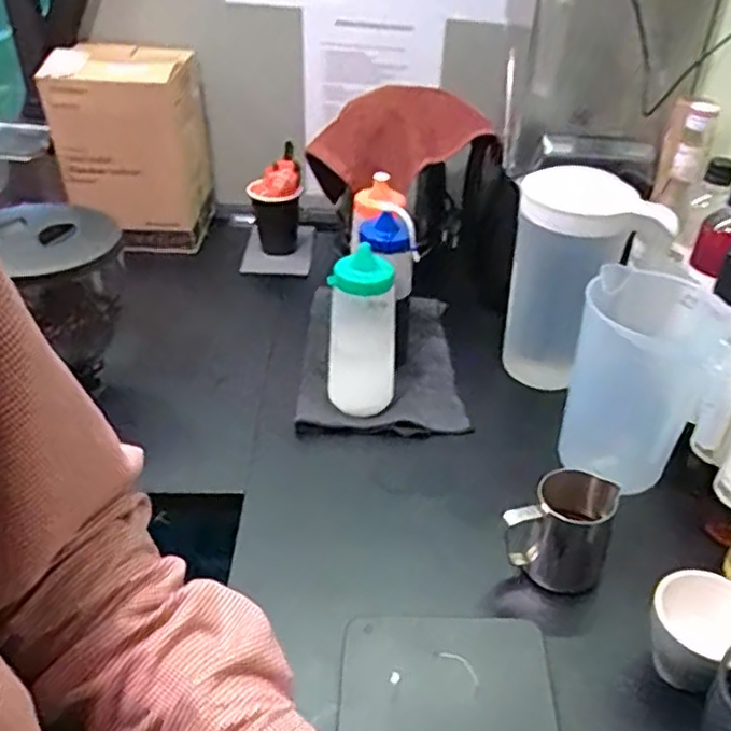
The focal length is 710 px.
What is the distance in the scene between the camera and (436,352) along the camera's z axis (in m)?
0.909

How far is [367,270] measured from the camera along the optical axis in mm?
729

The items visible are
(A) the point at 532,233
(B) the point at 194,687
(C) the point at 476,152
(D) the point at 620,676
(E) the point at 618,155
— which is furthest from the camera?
(C) the point at 476,152

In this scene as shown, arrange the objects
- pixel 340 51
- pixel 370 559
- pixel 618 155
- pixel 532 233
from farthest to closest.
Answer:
1. pixel 340 51
2. pixel 618 155
3. pixel 532 233
4. pixel 370 559

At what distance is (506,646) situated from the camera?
21.41 inches

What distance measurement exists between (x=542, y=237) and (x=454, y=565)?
364mm

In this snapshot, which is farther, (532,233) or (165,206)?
(165,206)

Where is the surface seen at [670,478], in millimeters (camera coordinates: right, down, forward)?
(350, 130, 784)

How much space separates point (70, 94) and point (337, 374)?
1.793 feet

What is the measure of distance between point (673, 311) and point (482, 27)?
1.846 ft

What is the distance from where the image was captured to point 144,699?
34.8 centimetres

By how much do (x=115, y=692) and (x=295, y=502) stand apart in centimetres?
39.5

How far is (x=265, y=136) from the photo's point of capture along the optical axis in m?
1.140

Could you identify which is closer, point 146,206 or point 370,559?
point 370,559

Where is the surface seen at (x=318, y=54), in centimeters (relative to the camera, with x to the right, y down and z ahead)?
(-6.7, -45.6, 109.2)

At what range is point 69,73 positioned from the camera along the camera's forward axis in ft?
3.218

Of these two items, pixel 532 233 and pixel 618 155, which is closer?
pixel 532 233

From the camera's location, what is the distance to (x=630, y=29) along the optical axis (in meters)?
0.836

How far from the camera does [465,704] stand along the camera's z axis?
51.2 cm

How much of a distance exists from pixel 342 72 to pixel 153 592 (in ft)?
3.281

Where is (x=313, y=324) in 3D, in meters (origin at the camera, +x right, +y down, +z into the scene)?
(-0.067, -0.053, 0.964)

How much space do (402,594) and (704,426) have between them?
14.24 inches

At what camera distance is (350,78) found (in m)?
1.175
